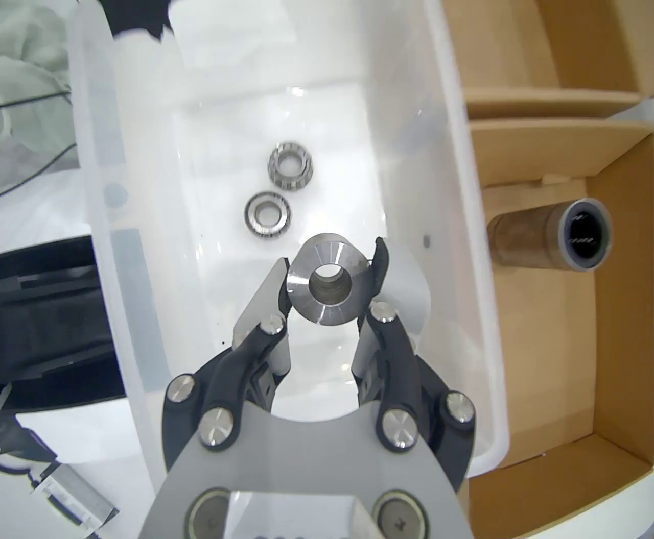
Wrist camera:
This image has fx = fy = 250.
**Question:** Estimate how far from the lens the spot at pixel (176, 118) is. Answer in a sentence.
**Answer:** Looking through the camera, the spot at pixel (176, 118) is about 8.1 in away.

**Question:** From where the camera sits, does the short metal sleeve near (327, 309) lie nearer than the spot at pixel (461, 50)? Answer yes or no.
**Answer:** yes

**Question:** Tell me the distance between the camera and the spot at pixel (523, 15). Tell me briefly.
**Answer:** The spot at pixel (523, 15) sits 8.5 in from the camera.

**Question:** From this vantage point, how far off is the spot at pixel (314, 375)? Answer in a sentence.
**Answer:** Judging by eye, the spot at pixel (314, 375) is 8.7 in from the camera.

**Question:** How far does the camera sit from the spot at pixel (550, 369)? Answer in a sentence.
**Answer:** The distance from the camera to the spot at pixel (550, 369) is 9.2 in.

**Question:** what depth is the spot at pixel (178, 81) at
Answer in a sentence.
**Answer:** The spot at pixel (178, 81) lies at roughly 7.1 in from the camera.

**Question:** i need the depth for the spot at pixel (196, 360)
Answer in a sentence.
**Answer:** The camera sees the spot at pixel (196, 360) at a depth of 8.4 in.

